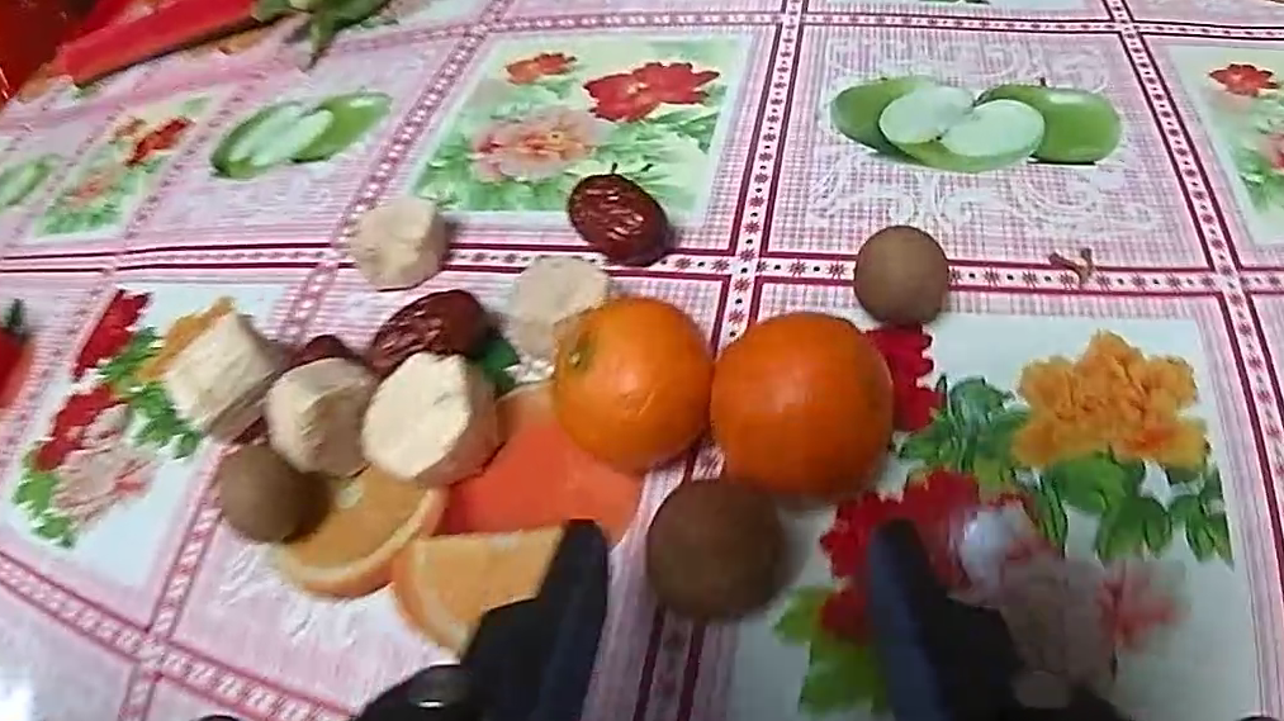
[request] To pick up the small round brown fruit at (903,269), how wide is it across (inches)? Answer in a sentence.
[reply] I'd estimate 0.7 inches.
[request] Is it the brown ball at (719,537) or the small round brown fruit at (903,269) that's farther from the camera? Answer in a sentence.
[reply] The small round brown fruit, it's more distant.
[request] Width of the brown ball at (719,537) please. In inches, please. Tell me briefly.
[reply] 0.8 inches or so.
